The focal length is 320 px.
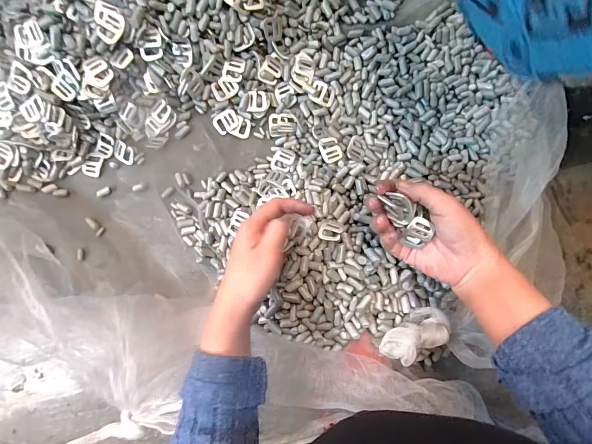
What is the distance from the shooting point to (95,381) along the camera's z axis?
0.34 meters

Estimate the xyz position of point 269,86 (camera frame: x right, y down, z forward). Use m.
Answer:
(-0.036, -0.180, 0.429)

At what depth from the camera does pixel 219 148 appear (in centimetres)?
43.6

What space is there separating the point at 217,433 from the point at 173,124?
1.181 ft

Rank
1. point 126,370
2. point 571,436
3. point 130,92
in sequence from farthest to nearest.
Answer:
point 130,92 > point 126,370 > point 571,436

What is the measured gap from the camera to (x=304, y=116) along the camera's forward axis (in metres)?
0.43

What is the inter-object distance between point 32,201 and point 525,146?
658 mm

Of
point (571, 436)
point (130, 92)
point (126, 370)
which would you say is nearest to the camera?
point (571, 436)

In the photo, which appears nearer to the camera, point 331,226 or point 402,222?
point 402,222

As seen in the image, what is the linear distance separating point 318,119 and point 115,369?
1.244 ft

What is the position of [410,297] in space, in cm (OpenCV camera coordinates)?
(13.6, 8.9, 38.2)

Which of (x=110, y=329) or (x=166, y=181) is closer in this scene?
(x=110, y=329)

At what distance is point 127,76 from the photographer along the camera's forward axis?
1.334ft

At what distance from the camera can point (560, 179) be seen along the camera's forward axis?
441 mm

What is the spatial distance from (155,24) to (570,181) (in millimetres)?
568

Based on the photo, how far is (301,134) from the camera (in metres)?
0.43

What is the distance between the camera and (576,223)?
436 mm

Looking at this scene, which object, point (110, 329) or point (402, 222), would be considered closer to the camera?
point (402, 222)

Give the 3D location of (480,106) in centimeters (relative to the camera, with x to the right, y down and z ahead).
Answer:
(23.9, -15.0, 41.9)

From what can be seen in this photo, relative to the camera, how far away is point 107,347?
341 mm

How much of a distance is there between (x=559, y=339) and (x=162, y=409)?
0.38 m

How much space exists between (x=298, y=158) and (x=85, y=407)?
434mm

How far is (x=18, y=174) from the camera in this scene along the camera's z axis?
17.23 inches
